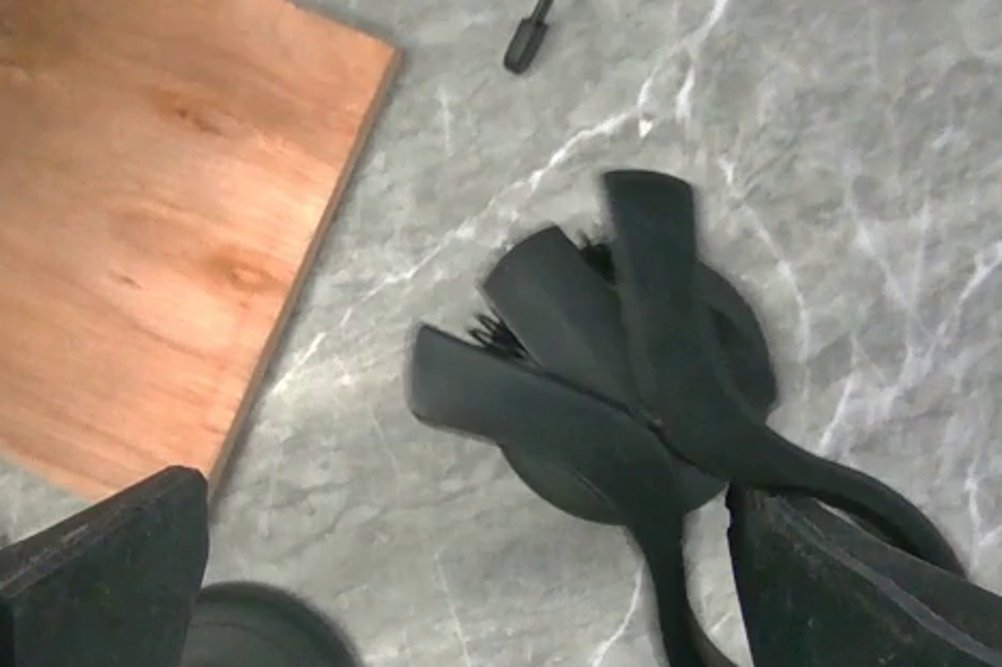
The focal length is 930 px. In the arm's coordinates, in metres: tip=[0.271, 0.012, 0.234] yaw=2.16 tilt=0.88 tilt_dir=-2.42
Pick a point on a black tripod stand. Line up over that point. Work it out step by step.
Black tripod stand: pixel (528, 35)
Going straight down, the gripper lands at: (571, 418)
Gap right in the picture ≈ -0.015 m
Gap up in the picture ≈ 0.146 m
Picture right, in the arm's axes = (cos(yaw), sin(yaw)) = (cos(2.16), sin(2.16)) = (-0.556, 0.831)
Picture up, in the arm's axes = (-sin(yaw), cos(yaw)) = (-0.831, -0.556)
Move = gap right × picture right + gap up × picture up = -0.015 × (-0.556, 0.831) + 0.146 × (-0.831, -0.556) = (-0.113, -0.094) m
New position = tip + move = (0.271, 0.012) + (-0.113, -0.094) = (0.158, -0.082) m
Length of the move = √((-0.113)² + (-0.094)²) = 0.147 m
Already lined up (within 0.02 m)? 0.147 ≥ 0.02, so no
